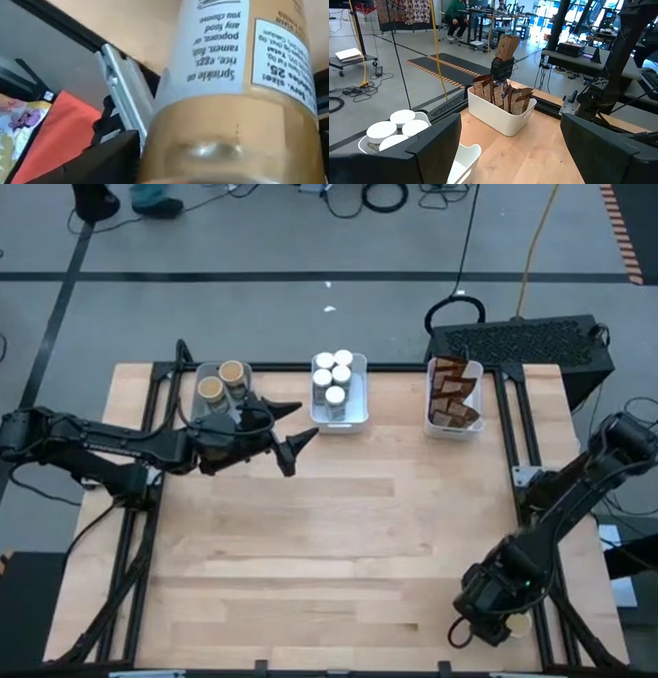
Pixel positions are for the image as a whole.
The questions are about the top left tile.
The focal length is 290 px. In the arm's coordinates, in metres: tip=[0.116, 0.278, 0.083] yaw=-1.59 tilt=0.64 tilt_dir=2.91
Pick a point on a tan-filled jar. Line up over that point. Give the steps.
Tan-filled jar: pixel (232, 81)
Where the gripper would land: (230, 140)
Error right in the image ~ -0.003 m
Error up in the image ~ 0.036 m
Image right, in the arm's axes = (cos(yaw), sin(yaw)) = (cos(-1.59), sin(-1.59)) = (-0.019, -1.000)
Image up, in the arm's axes = (-sin(yaw), cos(yaw)) = (1.000, -0.019)
Move = error right * image right + error up * image up = -0.003 * (-0.019, -1.000) + 0.036 * (1.000, -0.019) = (0.036, 0.002) m
Target = tip + move = (0.116, 0.278) + (0.036, 0.002) = (0.152, 0.280) m
Length of the move = sqrt(0.036**2 + 0.002**2) = 0.036 m
Lined up already (within 0.02 m)? 0.036 >= 0.02, so no
